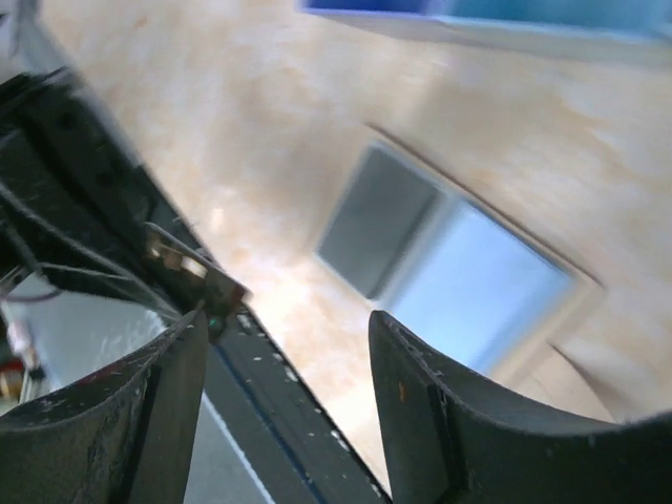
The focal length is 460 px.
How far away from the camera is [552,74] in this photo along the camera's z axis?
223 millimetres

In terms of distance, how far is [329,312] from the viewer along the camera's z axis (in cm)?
33.5

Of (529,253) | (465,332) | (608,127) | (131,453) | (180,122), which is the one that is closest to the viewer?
(131,453)

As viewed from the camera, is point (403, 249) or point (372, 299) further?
point (372, 299)

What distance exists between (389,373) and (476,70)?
0.19 metres

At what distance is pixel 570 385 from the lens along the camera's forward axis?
0.793 feet

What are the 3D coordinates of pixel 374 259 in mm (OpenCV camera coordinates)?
(24, 5, 294)

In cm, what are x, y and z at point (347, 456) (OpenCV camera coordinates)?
(0.8, 15.7, 34.8)

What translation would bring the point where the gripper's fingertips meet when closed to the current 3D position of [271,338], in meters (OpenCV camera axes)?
(-0.040, 0.052, 0.235)

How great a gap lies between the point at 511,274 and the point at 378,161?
0.10m

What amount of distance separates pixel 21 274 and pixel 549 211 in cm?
26.9

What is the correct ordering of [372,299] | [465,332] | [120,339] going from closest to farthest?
[465,332] → [372,299] → [120,339]

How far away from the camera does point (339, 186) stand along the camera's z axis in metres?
0.31

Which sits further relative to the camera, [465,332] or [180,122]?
[180,122]

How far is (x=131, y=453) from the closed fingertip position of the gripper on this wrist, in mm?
77

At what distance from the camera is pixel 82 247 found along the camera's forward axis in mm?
203

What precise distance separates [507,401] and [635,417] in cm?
19.4

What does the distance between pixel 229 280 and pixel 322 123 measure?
158 millimetres

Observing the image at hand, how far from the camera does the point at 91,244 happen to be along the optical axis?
0.673 ft

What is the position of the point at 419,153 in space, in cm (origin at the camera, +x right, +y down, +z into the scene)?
(4.8, -5.8, 27.1)

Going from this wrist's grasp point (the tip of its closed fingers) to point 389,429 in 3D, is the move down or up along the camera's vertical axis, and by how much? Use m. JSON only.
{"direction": "down", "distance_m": 0.024}

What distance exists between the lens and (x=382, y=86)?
278mm

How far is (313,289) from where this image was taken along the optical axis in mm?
341

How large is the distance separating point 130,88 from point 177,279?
12.86 inches

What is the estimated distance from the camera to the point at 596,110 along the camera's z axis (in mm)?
215

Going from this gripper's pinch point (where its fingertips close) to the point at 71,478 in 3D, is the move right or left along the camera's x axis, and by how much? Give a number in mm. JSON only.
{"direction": "left", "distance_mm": 18}
